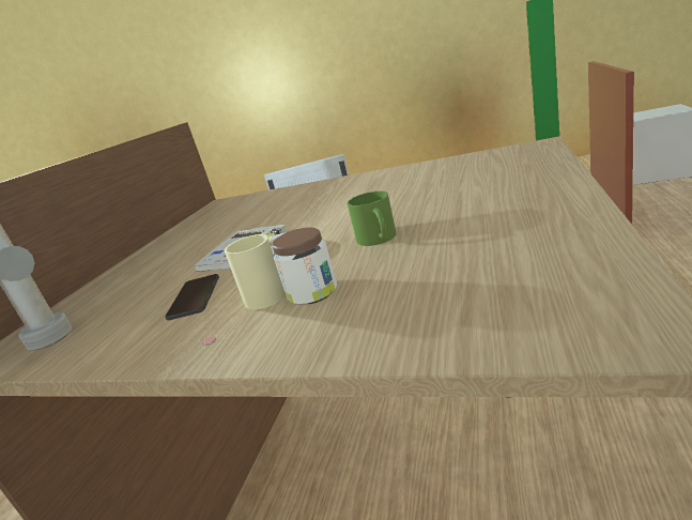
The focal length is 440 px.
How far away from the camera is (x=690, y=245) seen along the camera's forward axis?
232.3cm

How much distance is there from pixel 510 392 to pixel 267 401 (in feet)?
4.908

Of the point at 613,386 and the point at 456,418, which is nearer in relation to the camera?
the point at 613,386

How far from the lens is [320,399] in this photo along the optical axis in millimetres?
1903

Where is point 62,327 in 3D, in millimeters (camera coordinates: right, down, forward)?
(-518, 124, 795)

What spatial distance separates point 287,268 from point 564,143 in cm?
87.2

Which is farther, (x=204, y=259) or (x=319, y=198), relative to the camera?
(x=319, y=198)

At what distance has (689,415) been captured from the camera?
4.719 feet

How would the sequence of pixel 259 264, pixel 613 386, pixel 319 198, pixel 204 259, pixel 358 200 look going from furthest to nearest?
pixel 319 198 → pixel 204 259 → pixel 358 200 → pixel 259 264 → pixel 613 386

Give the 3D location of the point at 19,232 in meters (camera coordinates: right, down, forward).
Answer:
(-0.692, -0.058, 0.920)

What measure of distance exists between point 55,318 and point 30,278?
8.5cm

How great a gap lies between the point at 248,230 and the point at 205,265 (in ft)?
0.598

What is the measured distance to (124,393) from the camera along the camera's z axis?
0.628m

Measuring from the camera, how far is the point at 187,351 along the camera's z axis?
25.53 inches

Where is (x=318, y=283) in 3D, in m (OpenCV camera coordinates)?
(-0.043, 0.035, 0.677)

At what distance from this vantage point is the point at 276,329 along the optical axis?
2.123 feet

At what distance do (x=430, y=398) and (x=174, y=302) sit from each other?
1.243 meters

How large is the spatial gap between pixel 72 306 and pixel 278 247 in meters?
0.577

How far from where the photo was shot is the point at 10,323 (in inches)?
34.74

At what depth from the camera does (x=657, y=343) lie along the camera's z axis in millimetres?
447

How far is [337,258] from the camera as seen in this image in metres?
0.833

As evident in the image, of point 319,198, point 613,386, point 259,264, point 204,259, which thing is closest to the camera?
point 613,386

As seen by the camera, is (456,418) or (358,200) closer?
(358,200)
